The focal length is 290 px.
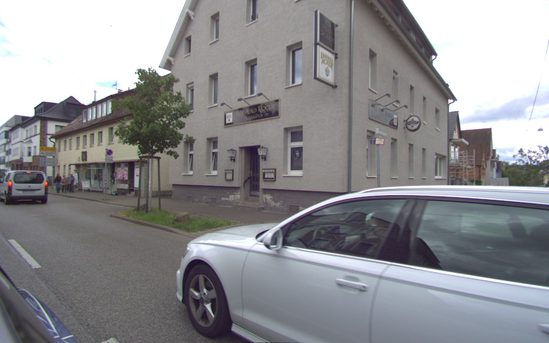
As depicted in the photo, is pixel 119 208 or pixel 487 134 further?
pixel 487 134

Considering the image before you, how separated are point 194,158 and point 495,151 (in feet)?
275

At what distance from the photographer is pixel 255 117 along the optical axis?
12252 millimetres

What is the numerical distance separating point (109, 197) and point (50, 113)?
100 feet

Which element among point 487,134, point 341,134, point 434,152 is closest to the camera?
point 341,134

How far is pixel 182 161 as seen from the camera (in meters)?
16.0

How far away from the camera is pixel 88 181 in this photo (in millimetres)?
26206

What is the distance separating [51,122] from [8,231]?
4135 centimetres

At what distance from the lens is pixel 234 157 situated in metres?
13.1

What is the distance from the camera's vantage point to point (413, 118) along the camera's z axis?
14.2m

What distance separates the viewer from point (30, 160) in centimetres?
4216

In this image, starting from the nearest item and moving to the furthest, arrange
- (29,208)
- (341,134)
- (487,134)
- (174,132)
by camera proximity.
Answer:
(341,134) < (174,132) < (29,208) < (487,134)

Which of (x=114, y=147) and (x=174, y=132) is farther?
(x=114, y=147)

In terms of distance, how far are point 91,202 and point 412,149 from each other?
63.7 ft

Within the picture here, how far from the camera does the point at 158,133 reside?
32.6 feet

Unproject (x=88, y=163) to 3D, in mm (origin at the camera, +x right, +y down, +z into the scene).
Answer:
(-16229, -626, 25427)

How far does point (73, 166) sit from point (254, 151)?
1018 inches

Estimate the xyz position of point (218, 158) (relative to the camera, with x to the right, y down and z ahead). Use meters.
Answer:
(-2.48, -0.57, 13.84)

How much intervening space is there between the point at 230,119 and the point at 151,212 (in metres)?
5.28

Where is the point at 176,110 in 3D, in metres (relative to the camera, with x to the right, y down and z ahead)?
(-3.75, -2.33, 11.39)

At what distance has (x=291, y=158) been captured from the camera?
1135cm

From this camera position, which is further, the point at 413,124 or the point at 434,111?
the point at 434,111

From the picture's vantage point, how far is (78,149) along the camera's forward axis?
28.7 meters
